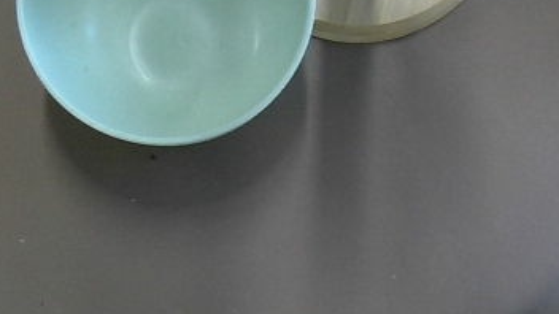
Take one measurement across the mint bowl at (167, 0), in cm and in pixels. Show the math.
Physical size ≈ 13.4 cm
Edges: (16, 10), (316, 10)
Size in the image = 316 - 16 = 300 px
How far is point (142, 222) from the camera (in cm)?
38.0
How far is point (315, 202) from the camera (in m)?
0.377
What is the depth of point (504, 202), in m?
0.374
